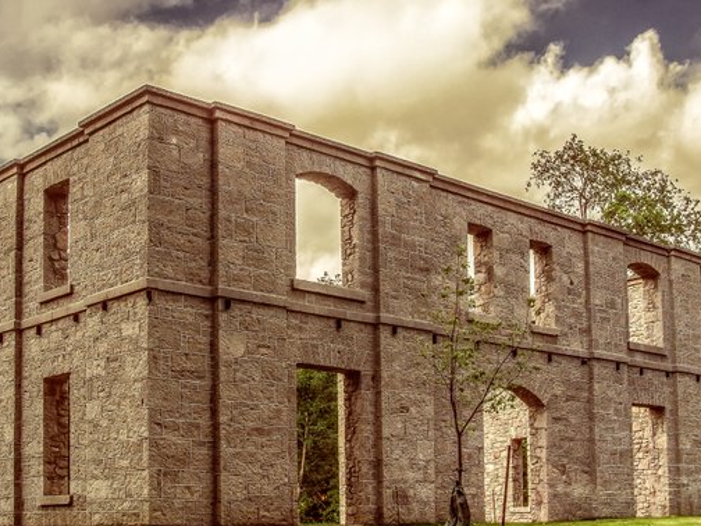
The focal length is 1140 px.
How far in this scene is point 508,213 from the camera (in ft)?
82.6

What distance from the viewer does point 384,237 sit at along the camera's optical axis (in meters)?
22.1

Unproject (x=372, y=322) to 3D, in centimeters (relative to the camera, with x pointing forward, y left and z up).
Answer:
(2160, -40, -110)

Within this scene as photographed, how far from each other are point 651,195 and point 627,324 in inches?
552

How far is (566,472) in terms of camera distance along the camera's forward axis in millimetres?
25531

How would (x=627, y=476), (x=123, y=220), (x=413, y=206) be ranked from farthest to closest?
(x=627, y=476) → (x=413, y=206) → (x=123, y=220)

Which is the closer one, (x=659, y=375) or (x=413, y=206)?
(x=413, y=206)

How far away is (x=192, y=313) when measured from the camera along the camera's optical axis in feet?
61.7

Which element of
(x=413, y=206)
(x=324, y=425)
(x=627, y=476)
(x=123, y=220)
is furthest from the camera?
(x=324, y=425)

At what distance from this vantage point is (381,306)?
21759mm

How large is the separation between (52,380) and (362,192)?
679 cm

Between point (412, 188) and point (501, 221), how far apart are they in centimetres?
300

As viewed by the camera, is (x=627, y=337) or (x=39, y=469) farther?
(x=627, y=337)

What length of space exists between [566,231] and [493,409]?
816 centimetres

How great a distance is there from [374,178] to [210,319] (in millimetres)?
4904

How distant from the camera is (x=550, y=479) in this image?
82.6 feet

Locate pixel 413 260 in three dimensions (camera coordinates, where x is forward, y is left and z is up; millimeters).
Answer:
(22577, -1244, 47)

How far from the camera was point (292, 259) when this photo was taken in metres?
20.5

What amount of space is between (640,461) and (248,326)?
14580mm

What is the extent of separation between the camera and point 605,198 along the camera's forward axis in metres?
40.8

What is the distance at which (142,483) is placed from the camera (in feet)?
58.5

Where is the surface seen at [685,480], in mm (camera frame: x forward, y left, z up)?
(29450, -8461, -5489)

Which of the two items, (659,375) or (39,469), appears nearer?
(39,469)
